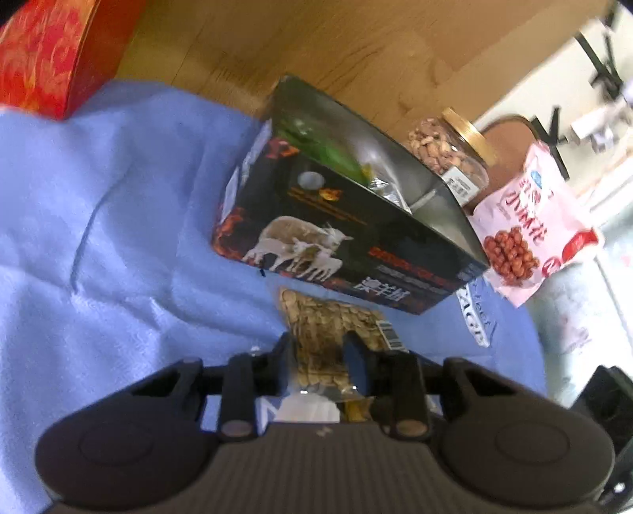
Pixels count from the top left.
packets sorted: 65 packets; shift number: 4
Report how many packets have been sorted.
65 packets have been sorted.
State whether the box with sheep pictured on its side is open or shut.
The box with the sheep on it is open at the top.
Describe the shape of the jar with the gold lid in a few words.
Roughly cylindrical
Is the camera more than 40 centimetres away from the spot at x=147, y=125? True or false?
False.
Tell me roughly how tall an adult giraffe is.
An adult giraffe is roughly 4.5 to 5.5 metres tall.
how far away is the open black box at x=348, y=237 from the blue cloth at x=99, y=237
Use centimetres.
14 centimetres.
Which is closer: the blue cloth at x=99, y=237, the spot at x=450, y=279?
The blue cloth at x=99, y=237.
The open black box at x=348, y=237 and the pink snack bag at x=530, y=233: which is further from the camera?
The pink snack bag.
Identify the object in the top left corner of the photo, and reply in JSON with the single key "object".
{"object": "red patterned box"}
